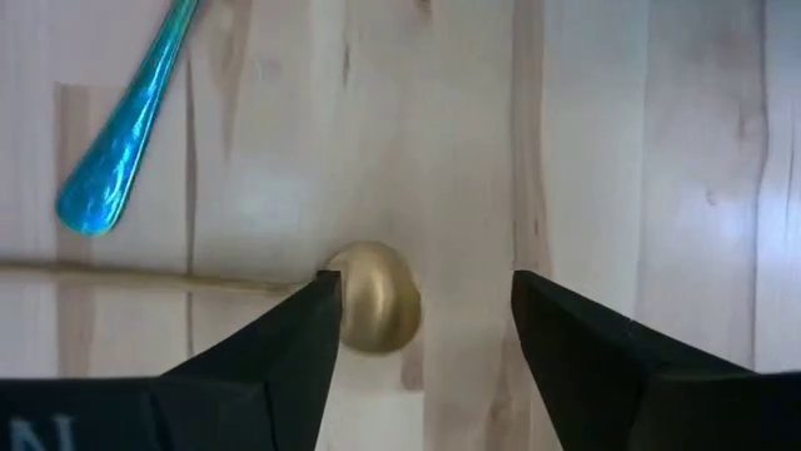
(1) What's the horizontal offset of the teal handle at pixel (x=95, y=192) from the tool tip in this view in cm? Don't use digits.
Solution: Eleven centimetres to the left.
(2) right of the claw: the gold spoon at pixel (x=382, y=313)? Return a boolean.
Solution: False
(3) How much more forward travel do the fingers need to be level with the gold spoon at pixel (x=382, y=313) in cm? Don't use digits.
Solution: Three centimetres.
